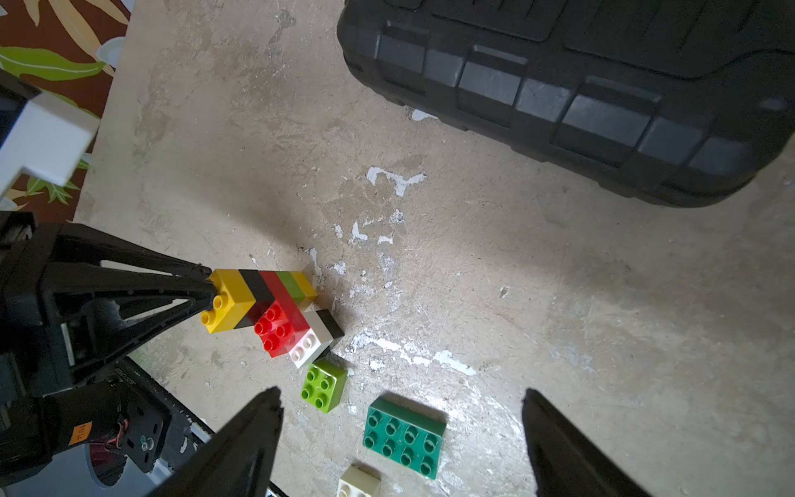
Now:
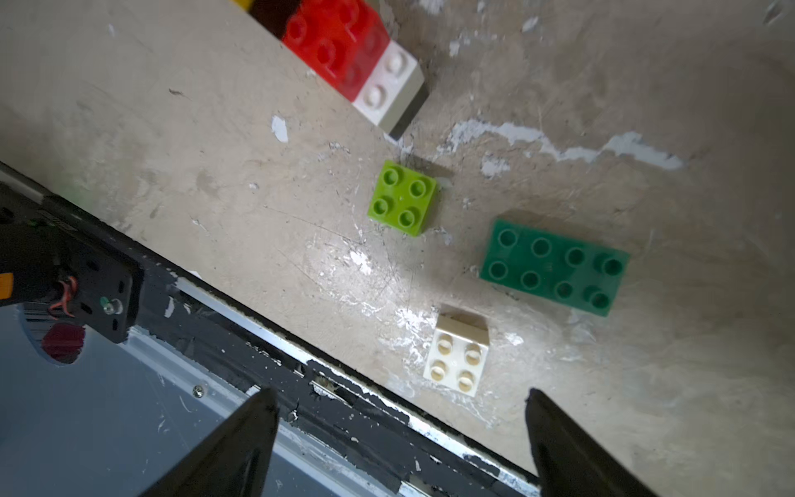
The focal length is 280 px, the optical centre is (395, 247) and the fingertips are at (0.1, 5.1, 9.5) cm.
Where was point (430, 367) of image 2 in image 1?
out of view
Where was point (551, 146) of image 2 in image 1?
[406, 355]
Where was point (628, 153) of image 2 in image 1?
[446, 363]
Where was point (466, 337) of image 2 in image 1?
[359, 488]
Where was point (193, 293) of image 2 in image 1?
[200, 435]
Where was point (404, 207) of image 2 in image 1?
[318, 395]
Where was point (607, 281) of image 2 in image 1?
[430, 454]
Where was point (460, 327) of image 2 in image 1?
[360, 477]
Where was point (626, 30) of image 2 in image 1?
[435, 293]
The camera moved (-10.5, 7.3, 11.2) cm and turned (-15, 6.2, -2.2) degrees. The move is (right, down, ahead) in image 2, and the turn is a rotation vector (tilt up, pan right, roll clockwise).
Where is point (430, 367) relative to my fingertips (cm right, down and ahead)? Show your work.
In image 1: out of view, so can't triangulate
Depth ~ 16.2 cm
Right of the camera ~ 2.0 cm
Down from the camera ~ 6.5 cm
Offset = (right, down, depth) - fingertips = (2.0, 6.5, 16.2) - (0.1, 5.1, 9.5) = (1.9, 1.4, 6.7) cm
Would the fingertips close on that exact spot? no
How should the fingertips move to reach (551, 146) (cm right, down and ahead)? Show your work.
In image 1: (406, 355)
Lens distortion: small
With the camera's turn undone = (406, 355) rotated by (15, -6.2, 2.2) degrees = (373, 277)
Disparity in x = 373 - 551 = -178 px
Pixels from centre = 373 - 395 = -22 px
Depth = (focal length * move right - pixels from centre * move ahead) / disparity = (280 * (-10.5) - (-22) * 11.2) / (-178) = (-2940 - (-246.4)) / (-178) = -2693.6 / (-178) = 15.1 cm
Right of the camera ~ 8.4 cm
Down from the camera ~ -5.1 cm
Offset = (right, down, depth) - fingertips = (8.4, -5.1, 15.1) - (0.1, 5.1, 9.5) = (8.3, -10.2, 5.6) cm
Would the fingertips close on that exact spot? no
